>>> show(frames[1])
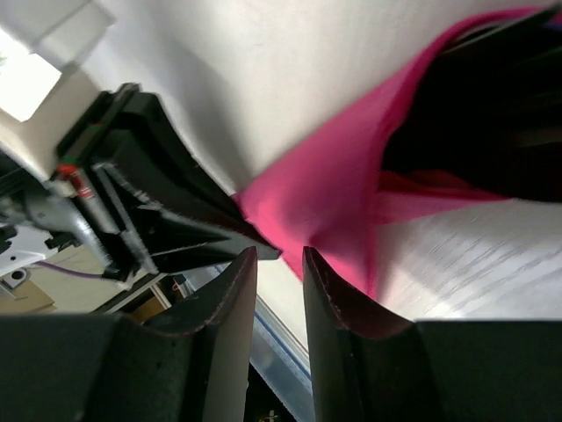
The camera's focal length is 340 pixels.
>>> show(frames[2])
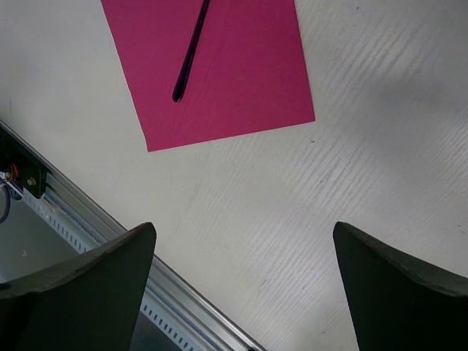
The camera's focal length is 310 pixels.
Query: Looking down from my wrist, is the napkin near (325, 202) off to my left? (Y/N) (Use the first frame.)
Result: N
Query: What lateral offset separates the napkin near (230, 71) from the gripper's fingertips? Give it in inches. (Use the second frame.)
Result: 0.5 inches to the left
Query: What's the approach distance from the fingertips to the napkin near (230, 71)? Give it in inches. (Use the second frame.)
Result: Around 7.1 inches
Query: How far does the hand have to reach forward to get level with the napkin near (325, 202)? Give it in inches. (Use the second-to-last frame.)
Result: Around 0.7 inches
